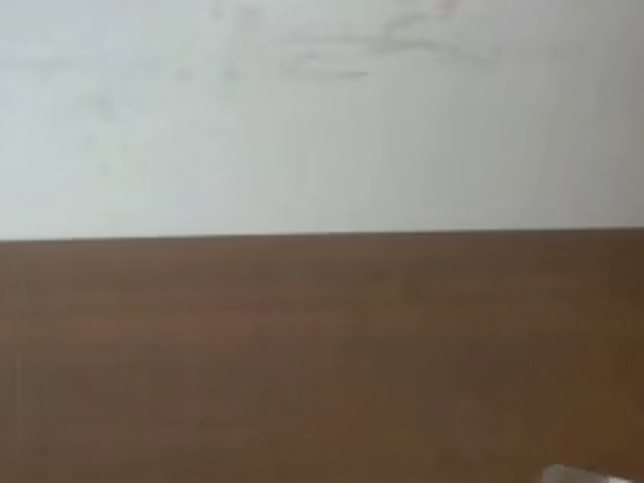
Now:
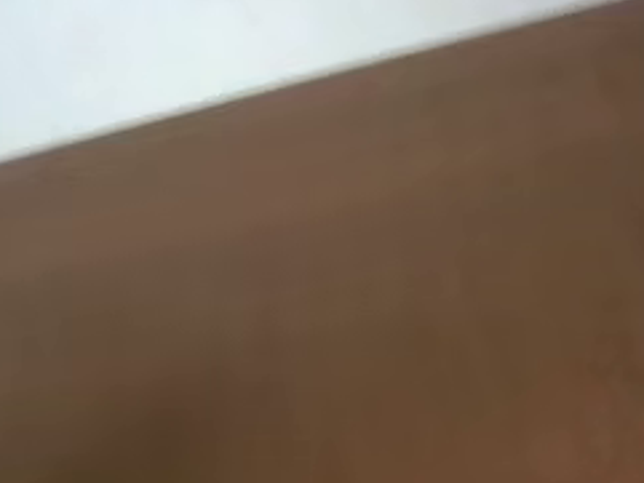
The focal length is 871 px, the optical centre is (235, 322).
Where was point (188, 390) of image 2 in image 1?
out of view
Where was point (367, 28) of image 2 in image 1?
[211, 203]
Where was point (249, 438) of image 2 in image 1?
out of view
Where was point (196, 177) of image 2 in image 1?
[17, 298]
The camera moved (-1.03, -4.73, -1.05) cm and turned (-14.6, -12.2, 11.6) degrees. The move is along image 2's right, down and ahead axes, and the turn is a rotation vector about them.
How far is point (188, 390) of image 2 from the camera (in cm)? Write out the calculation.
Match in image 1: out of view, so can't triangulate
Depth by eye ≈ 43.1 cm
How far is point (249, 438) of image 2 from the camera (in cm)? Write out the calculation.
Match in image 1: out of view, so can't triangulate
Depth by eye ≈ 39.4 cm
